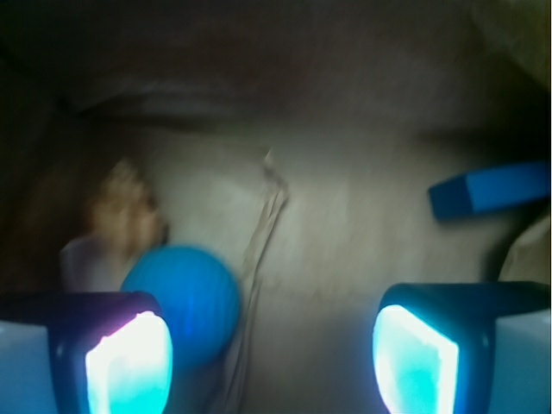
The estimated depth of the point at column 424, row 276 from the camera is 0.12 meters.
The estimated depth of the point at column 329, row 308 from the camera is 0.12 meters.
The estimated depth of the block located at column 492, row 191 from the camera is 0.11 meters.
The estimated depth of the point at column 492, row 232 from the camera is 0.12 meters.
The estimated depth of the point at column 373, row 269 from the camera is 0.12 meters.
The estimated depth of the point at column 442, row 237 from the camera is 0.12 meters.
